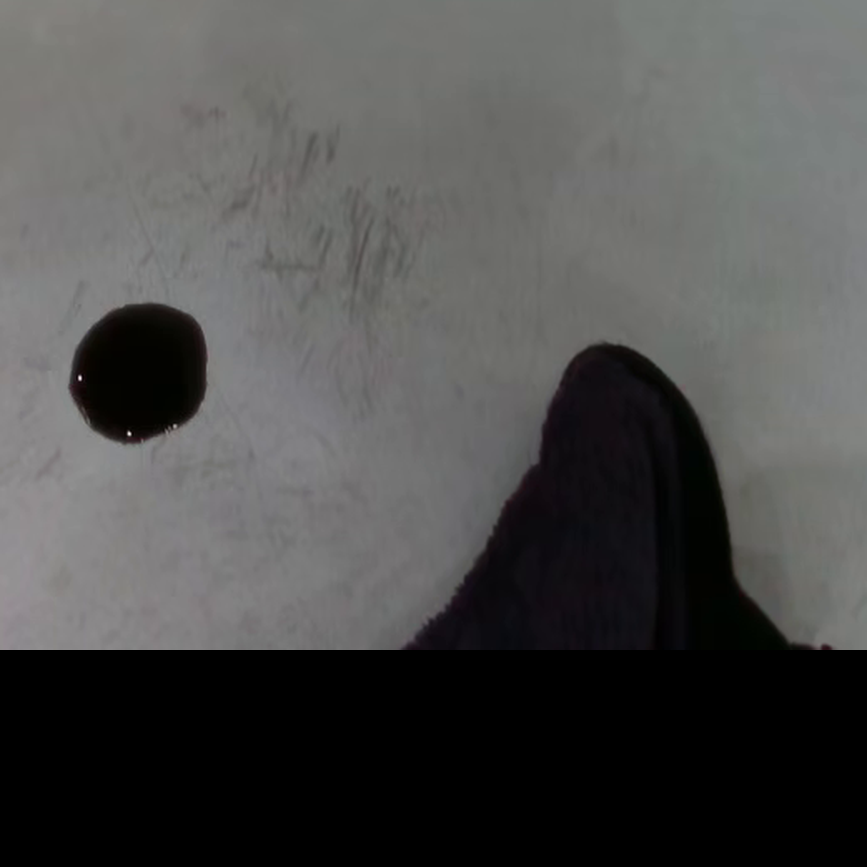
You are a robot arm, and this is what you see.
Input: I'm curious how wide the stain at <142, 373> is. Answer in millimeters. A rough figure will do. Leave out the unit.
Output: 30
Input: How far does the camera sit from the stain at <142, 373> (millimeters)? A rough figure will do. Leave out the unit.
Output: 227
